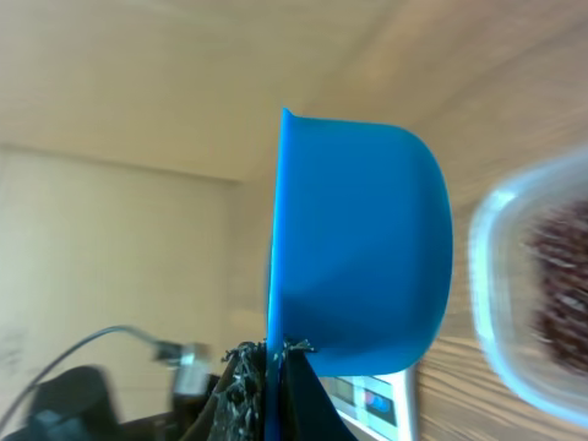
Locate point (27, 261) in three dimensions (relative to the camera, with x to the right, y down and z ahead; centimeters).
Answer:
(-75.4, 11.6, 109.0)

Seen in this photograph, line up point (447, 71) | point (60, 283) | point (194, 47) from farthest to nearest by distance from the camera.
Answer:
point (60, 283), point (194, 47), point (447, 71)

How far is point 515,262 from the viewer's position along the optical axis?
0.22m

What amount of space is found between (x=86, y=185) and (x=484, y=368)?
1.15m

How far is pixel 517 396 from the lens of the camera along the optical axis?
0.902 feet

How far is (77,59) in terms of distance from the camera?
644 millimetres

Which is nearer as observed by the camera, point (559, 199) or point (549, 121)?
point (559, 199)

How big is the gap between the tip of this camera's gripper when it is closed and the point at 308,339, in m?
0.009

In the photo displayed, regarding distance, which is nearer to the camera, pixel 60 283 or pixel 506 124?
pixel 506 124

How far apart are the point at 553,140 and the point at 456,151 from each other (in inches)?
3.52

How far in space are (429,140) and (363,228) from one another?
1.049 ft

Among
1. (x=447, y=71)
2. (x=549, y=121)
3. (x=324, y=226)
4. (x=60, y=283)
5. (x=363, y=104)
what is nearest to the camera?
(x=324, y=226)

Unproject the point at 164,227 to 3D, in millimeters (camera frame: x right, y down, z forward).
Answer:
(-392, 21, 1192)

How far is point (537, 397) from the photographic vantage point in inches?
7.34

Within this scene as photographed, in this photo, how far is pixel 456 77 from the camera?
365 millimetres

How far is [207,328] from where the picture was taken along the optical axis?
3.944 feet

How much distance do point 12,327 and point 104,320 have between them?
0.24m

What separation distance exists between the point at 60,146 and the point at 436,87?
3.386ft

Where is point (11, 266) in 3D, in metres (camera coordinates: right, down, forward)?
(-0.793, 0.129, 1.079)

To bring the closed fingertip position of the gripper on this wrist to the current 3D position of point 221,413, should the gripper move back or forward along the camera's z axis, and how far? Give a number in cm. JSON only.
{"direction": "back", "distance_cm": 3.4}

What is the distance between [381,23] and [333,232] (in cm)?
48.0

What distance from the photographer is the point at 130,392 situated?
112.4 centimetres

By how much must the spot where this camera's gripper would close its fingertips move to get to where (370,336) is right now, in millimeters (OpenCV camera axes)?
(23, -5, 8)

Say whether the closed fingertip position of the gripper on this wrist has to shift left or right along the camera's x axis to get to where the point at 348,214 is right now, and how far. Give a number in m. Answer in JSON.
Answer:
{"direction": "right", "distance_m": 0.018}

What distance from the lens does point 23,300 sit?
108.0cm

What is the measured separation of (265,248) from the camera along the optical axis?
857mm

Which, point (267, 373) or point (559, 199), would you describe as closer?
point (267, 373)
